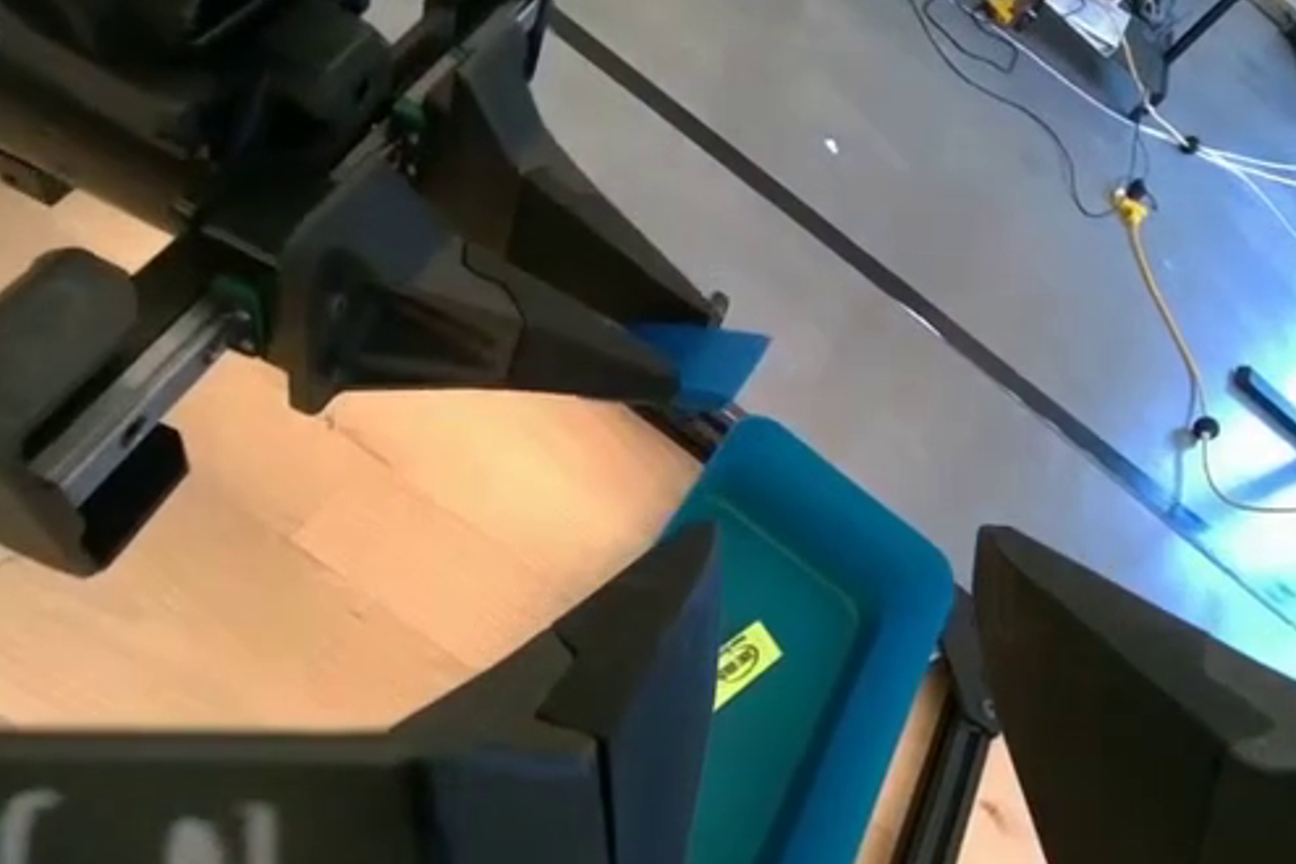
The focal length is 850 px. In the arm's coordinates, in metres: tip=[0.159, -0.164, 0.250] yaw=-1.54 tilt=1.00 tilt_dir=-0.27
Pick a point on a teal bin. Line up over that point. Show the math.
Teal bin: pixel (805, 551)
Spot straight below the gripper: (481, 832)
Error right in the image ~ 0.134 m
Error up in the image ~ 0.139 m
Image right, in the arm's axes = (cos(yaw), sin(yaw)) = (cos(-1.54), sin(-1.54)) = (0.031, -1.000)
Image up, in the arm's axes = (-sin(yaw), cos(yaw)) = (1.000, 0.031)
Move = error right * image right + error up * image up = 0.134 * (0.031, -1.000) + 0.139 * (1.000, 0.031) = (0.143, -0.130) m
Target = tip + move = (0.159, -0.164) + (0.143, -0.130) = (0.302, -0.294) m
Distance to move = sqrt(0.143**2 + (-0.130)**2) = 0.193 m
Lined up before moving (within 0.02 m)? 0.193 >= 0.02, so no
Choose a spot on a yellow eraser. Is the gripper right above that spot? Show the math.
Yellow eraser: pixel (742, 655)
Spot straight below the gripper: (481, 832)
Error right in the image ~ 0.103 m
Error up in the image ~ 0.081 m
Image right, in the arm's axes = (cos(yaw), sin(yaw)) = (cos(-1.54), sin(-1.54)) = (0.031, -1.000)
Image up, in the arm's axes = (-sin(yaw), cos(yaw)) = (1.000, 0.031)
Move = error right * image right + error up * image up = 0.103 * (0.031, -1.000) + 0.081 * (1.000, 0.031) = (0.084, -0.100) m
Target = tip + move = (0.159, -0.164) + (0.084, -0.100) = (0.243, -0.264) m
Distance to move = sqrt(0.084**2 + (-0.100)**2) = 0.131 m
Lined up (within 0.02 m)? 0.131 >= 0.02, so no
